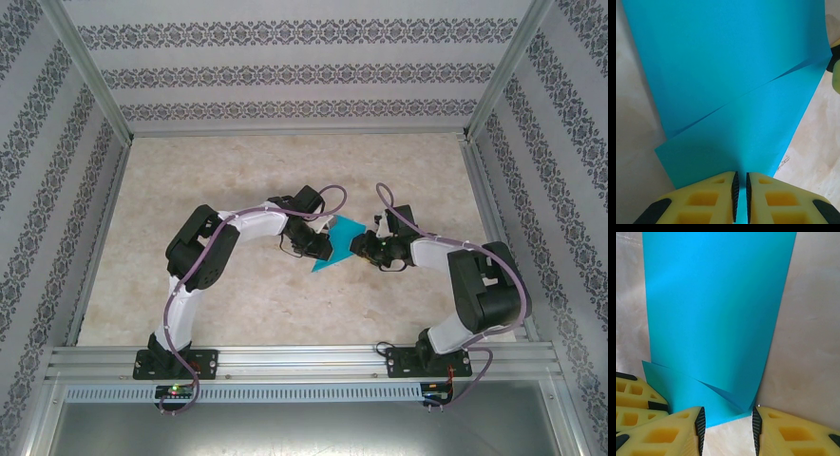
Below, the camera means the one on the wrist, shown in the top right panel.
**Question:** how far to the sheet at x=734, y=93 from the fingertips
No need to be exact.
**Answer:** ~0.05 m.

